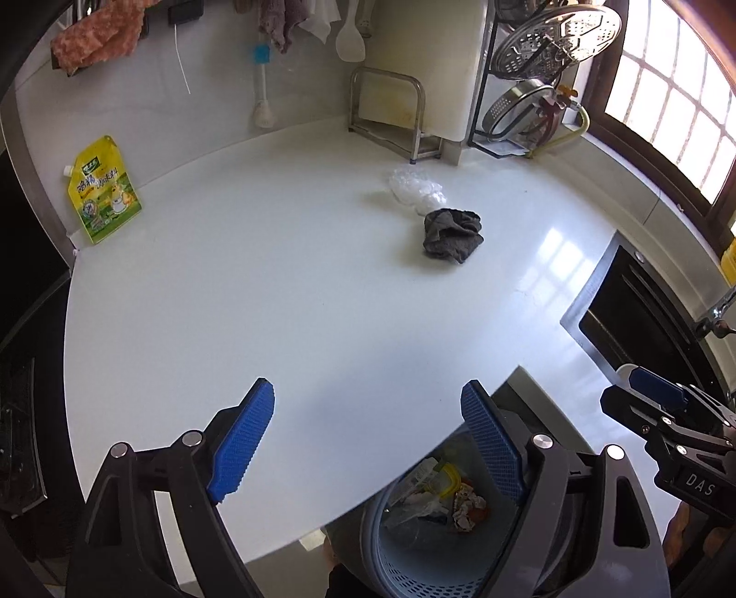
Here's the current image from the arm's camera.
- Judge whether pixel x=131, y=257 lies more than 0.15 m away from the camera.
- yes
- How much is the distance from pixel x=386, y=545 to pixel x=348, y=418?
- 0.322 m
- Camera distance of pixel x=531, y=351?
- 0.264 m
- How far into the scene is pixel x=481, y=485, counting from the camera?
- 0.419 m
- please estimate depth for pixel x=348, y=418
- 0.220 m
- How far back from the lens is pixel x=550, y=191?
- 0.492 m
